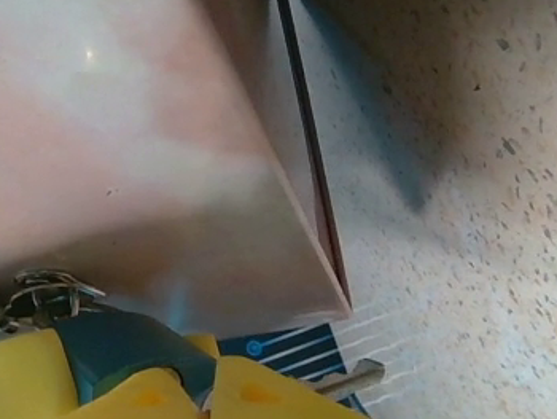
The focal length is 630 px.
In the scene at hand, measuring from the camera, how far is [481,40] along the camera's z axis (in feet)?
0.47

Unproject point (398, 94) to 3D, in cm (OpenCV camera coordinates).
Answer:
(3.9, -3.8, 21.1)

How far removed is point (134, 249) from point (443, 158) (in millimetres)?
109

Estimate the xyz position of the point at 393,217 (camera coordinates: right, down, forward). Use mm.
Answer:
(48, 3, 275)

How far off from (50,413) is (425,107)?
139 mm

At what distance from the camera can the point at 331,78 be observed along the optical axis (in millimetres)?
285

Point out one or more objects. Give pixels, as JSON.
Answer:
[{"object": "thin grey metal pin", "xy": [352, 378]}]

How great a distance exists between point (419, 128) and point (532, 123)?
0.215 ft

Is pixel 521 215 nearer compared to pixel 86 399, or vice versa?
pixel 86 399

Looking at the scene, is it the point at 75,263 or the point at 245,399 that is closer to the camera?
the point at 245,399

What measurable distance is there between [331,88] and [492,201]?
0.13 meters

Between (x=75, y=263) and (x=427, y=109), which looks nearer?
(x=75, y=263)

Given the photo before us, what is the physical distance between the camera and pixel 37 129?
80mm

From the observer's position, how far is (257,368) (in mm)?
90

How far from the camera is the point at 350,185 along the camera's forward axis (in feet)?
1.09

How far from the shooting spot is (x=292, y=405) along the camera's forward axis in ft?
0.26

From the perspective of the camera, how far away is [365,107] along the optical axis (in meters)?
0.25

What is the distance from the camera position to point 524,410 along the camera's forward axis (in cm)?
21.4
